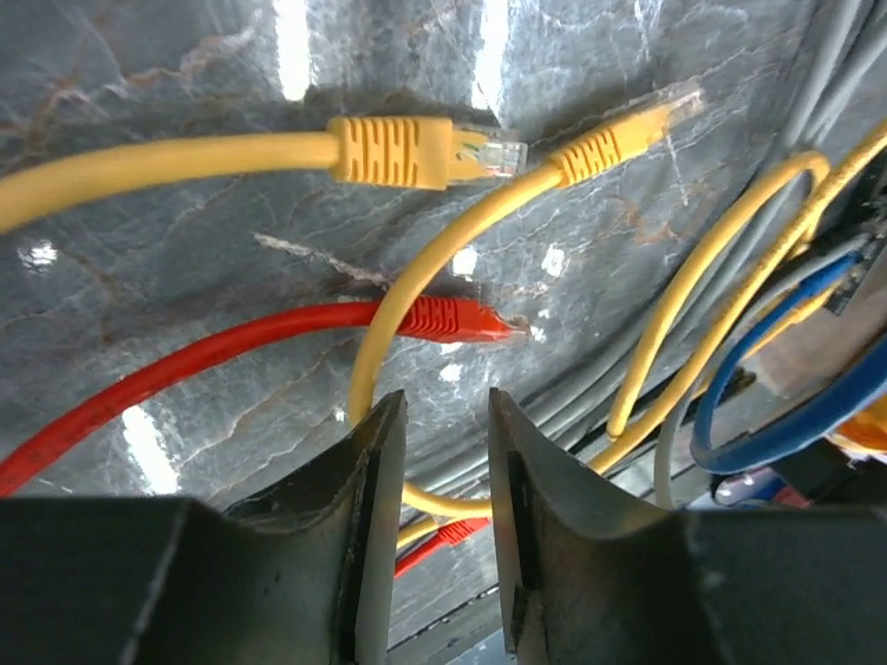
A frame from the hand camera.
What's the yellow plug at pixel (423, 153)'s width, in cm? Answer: 1.3 centimeters
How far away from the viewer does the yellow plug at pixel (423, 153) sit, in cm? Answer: 10.4 centimeters
